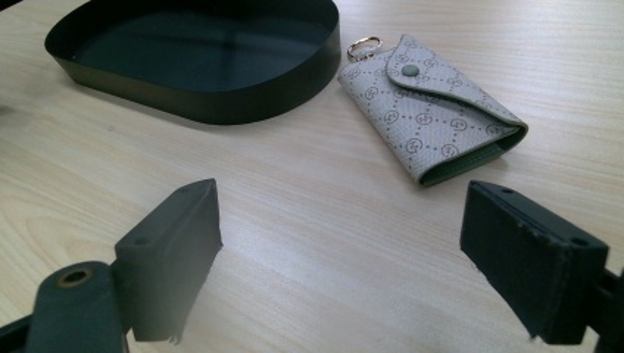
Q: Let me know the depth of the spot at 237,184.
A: about 19.2 centimetres
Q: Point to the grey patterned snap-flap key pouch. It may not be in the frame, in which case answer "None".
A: 433,116
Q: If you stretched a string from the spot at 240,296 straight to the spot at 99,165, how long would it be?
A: about 14.8 centimetres
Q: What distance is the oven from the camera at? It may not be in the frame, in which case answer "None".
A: None
